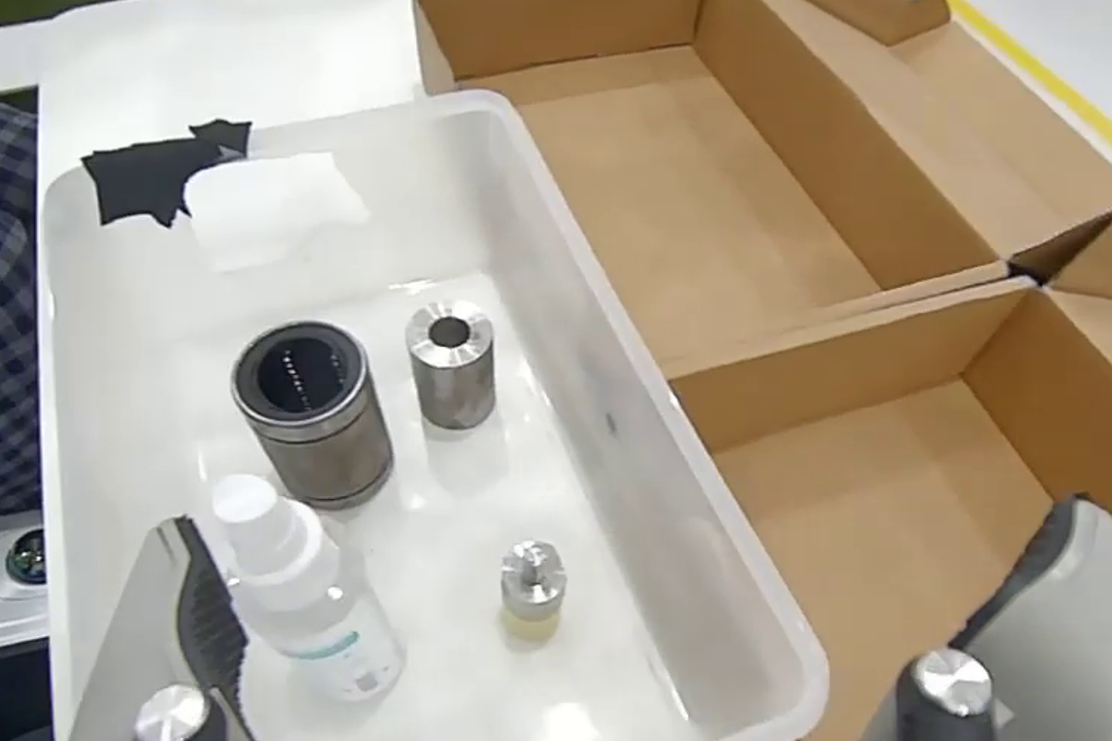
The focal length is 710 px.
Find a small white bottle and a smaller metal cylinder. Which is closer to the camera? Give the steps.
Small white bottle: at (299, 591), depth ≈ 20.2 cm
Smaller metal cylinder: at (449, 337), depth ≈ 32.4 cm
Depths: 20.2 < 32.4
Closer: small white bottle
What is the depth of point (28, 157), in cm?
54.8
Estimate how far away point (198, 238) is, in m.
0.320
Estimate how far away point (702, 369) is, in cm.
28.8
